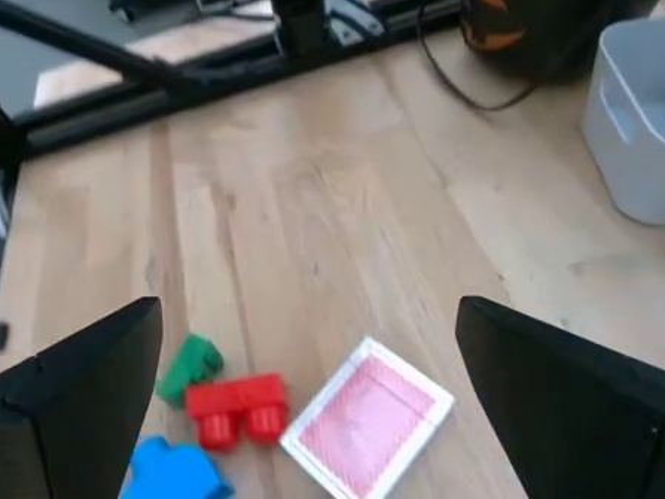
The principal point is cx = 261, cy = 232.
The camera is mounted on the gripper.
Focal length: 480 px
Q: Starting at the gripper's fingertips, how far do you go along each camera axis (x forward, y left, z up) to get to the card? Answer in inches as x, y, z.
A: (7.2, -2.2, -3.7)
